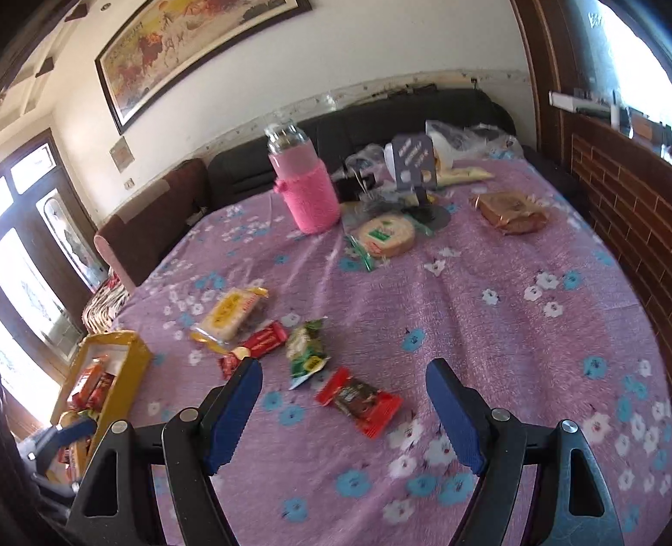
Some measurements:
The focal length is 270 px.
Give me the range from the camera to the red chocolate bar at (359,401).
0.184 meters
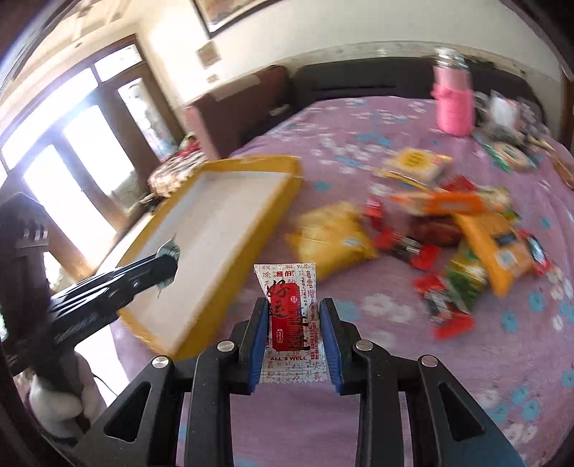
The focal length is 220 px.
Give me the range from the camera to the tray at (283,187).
0.275 meters
